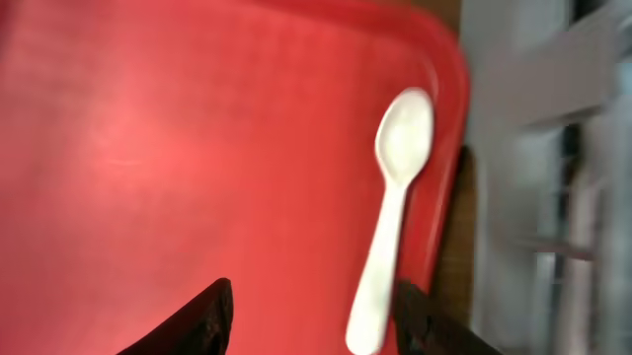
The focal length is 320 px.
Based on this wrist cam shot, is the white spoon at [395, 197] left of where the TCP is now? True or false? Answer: False.
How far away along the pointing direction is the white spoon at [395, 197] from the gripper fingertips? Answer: Around 9.6 cm to go.
